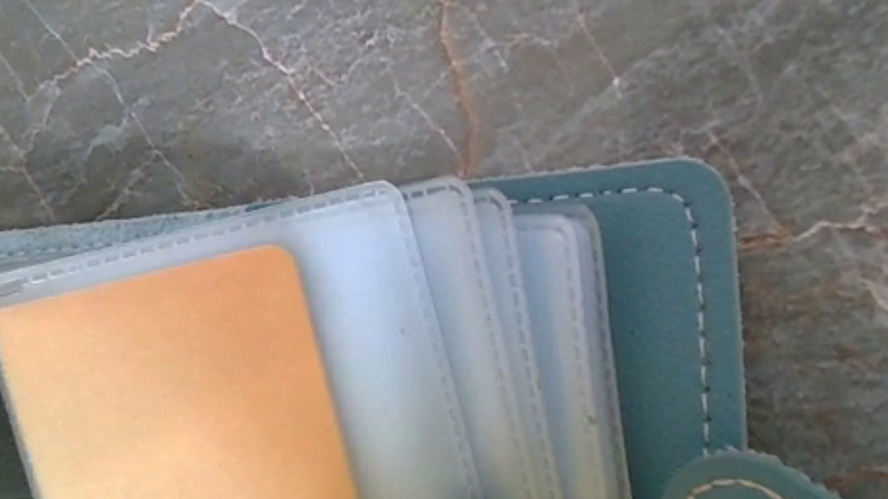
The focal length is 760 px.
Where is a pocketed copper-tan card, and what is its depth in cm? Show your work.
Location: (158, 420)
Endpoints: (35, 490), (333, 410)
Span in the image = sqrt((333 - 35)^2 + (490 - 410)^2) = 309 px
Real span ≈ 3.9 cm
Depth = focal length * real span / span in the image = 760 * 3.9 / 309 = 9.6 cm
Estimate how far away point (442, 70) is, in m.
0.09
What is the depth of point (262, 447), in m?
0.09
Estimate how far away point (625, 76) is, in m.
0.08
